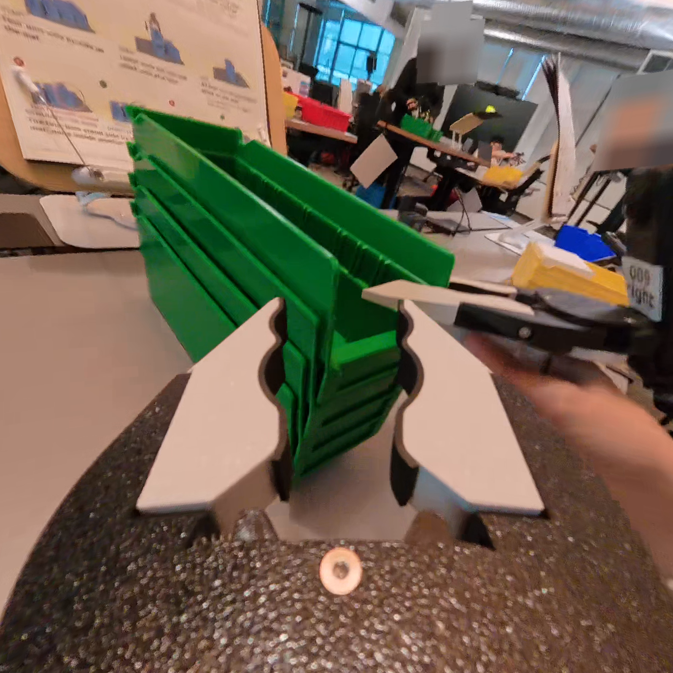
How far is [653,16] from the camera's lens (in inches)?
145.68

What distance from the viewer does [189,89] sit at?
1.345 feet

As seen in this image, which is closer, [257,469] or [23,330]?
[257,469]

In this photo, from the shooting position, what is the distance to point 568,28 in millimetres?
4386

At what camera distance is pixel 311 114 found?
210.4 centimetres

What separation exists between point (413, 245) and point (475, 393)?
0.165 metres

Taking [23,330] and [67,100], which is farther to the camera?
[67,100]

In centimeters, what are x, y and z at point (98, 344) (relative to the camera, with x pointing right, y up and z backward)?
(-21.3, -0.7, -31.2)

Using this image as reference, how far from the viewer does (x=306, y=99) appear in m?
2.082

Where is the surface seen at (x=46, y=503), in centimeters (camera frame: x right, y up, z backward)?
(-17.1, -9.9, -20.5)

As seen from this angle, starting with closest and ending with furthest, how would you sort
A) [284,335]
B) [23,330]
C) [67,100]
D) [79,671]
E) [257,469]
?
[79,671] → [257,469] → [284,335] → [23,330] → [67,100]

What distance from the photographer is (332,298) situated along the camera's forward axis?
149 mm

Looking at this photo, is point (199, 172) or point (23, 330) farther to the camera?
point (23, 330)

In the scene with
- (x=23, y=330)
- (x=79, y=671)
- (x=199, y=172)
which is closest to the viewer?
(x=79, y=671)

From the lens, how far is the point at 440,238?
0.980 m

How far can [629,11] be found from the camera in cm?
380.3

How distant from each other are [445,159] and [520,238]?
245.0 centimetres

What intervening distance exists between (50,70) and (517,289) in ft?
1.502

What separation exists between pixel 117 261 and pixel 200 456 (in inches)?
17.32

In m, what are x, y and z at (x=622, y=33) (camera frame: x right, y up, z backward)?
(3.495, 3.686, -4.050)

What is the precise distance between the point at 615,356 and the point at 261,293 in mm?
195

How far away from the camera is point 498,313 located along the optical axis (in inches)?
7.07

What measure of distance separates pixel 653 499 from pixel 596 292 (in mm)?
659
